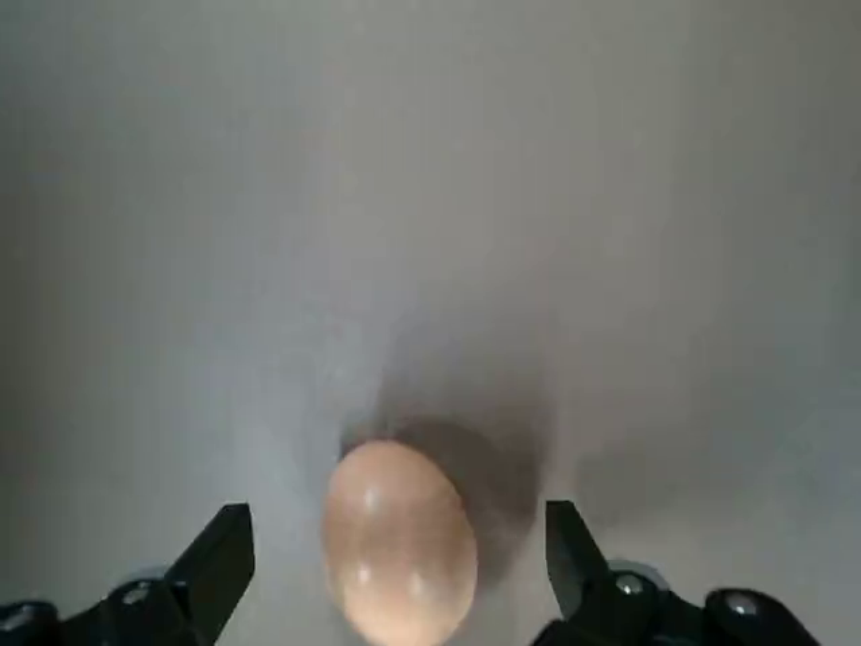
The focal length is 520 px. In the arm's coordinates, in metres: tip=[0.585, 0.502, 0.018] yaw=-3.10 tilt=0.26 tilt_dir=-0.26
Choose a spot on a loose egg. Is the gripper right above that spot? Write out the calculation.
Loose egg: at (401, 541)
Spot straight below the gripper: (403, 507)
Offset right in the picture ≈ 0.005 m
Offset up in the picture ≈ 0.000 m
Picture right, in the arm's axes = (cos(yaw), sin(yaw)) = (cos(-3.10), sin(-3.10)) = (-0.999, -0.042)
Picture up, in the arm's axes = (-sin(yaw), cos(yaw)) = (0.042, -0.999)
Move = offset right × picture right + offset up × picture up = 0.005 × (-0.999, -0.042) + 0.000 × (0.042, -0.999) = (-0.005, 0.000) m
New position = tip + move = (0.585, 0.502) + (-0.005, 0.000) = (0.580, 0.502) m
Length of the move = √((-0.005)² + 0.000²) = 0.005 m
Lined up (within 0.02 m)? 0.005 < 0.02, so yes
